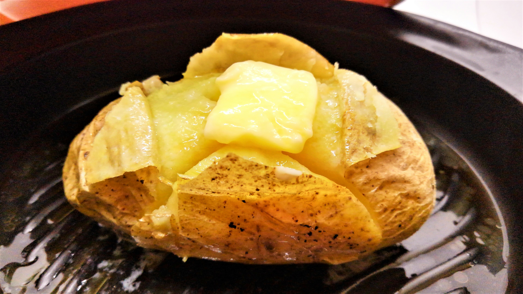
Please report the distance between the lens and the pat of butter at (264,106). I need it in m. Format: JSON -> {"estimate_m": 0.112}
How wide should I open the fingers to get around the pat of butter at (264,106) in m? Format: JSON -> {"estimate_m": 0.031}
